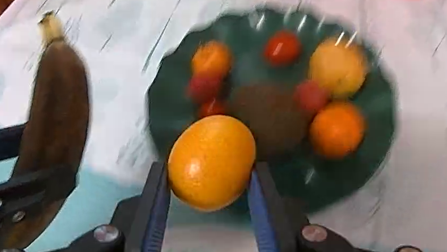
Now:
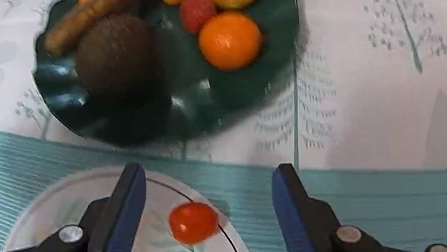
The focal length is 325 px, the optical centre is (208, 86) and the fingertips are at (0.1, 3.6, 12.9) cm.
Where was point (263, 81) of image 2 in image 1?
[361, 174]
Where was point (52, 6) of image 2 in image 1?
[162, 57]
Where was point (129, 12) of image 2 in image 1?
[238, 81]
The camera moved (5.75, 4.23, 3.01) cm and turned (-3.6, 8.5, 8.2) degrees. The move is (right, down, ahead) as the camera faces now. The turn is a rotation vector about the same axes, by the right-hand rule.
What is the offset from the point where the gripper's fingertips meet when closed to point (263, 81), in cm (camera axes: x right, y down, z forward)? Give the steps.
Same point in image 1: (361, 174)
Lens distortion: too large to triangulate
Depth ≈ 22.9 cm
Right of the camera = (x − centre x) × depth ÷ focal length = (263 − 208) × 22.9 ÷ 325 = 3.9 cm
Down from the camera = (y − centre y) × depth ÷ focal length = (81 − 86) × 22.9 ÷ 325 = -0.4 cm
From the fingertips = (right, down, depth) − fingertips = (3.9, -0.4, 22.9) − (0.1, 3.6, 12.9) = (3.8, -4.0, 10.0) cm
If I closed now, would that point be between the fingertips? no
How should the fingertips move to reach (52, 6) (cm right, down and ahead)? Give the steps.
Same point in image 1: (162, 57)
Lens distortion: too large to triangulate
Depth ≈ 30.4 cm
Right of the camera ≈ -16.3 cm
Down from the camera ≈ -8.3 cm
From the fingertips = (right, down, depth) − fingertips = (-16.3, -8.3, 30.4) − (0.1, 3.6, 12.9) = (-16.4, -11.9, 17.5) cm
If I closed now, would that point be between the fingertips? no
